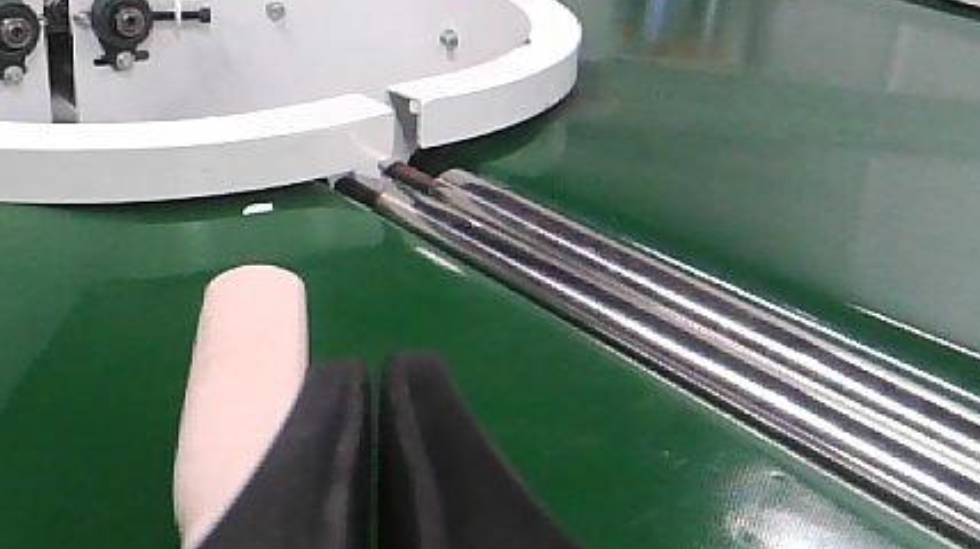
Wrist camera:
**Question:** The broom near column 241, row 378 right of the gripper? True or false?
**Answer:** false

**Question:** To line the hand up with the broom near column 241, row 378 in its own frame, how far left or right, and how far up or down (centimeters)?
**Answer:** 3.8 to the left, then 12.4 down

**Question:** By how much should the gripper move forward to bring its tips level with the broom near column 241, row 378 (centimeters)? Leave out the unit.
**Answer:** 20.9

